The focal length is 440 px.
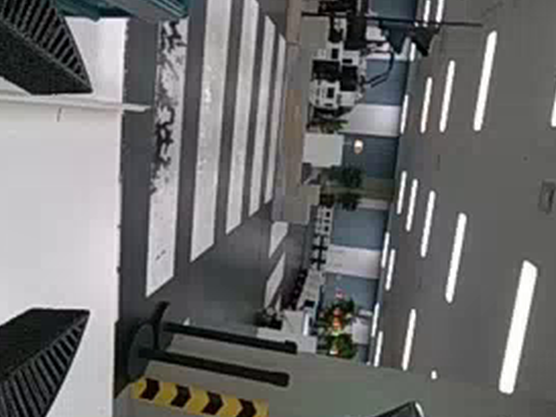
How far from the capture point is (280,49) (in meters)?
5.664

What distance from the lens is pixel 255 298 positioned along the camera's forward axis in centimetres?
633.6

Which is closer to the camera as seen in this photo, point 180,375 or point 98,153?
point 98,153

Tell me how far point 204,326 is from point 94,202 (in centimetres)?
350.8

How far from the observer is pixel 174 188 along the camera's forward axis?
277.6 centimetres

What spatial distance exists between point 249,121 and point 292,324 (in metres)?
3.615

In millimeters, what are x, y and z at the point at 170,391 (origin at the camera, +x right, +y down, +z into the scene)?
(-618, 1047, 2490)

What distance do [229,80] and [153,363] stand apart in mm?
2269

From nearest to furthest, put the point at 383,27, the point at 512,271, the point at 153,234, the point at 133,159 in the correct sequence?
the point at 133,159 → the point at 153,234 → the point at 512,271 → the point at 383,27

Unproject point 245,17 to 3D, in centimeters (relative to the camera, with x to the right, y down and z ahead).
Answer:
(-29.5, -171.7, 390.5)

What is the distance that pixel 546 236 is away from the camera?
12.057 ft

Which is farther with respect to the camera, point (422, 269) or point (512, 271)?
point (422, 269)

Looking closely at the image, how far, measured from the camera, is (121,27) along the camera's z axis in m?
0.577

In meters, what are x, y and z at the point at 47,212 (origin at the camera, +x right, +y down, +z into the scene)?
(-0.260, 0.005, 0.479)

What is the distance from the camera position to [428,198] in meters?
8.807

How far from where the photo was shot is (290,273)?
34.647ft

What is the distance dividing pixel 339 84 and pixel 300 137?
2.120 metres

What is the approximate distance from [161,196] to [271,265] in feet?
16.286

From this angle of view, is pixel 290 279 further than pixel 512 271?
Yes

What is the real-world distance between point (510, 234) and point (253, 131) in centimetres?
275.5

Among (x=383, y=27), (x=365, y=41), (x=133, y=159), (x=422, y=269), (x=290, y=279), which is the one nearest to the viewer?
(x=133, y=159)

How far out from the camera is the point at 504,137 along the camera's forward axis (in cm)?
497.6

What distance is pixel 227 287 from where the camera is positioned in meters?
4.507
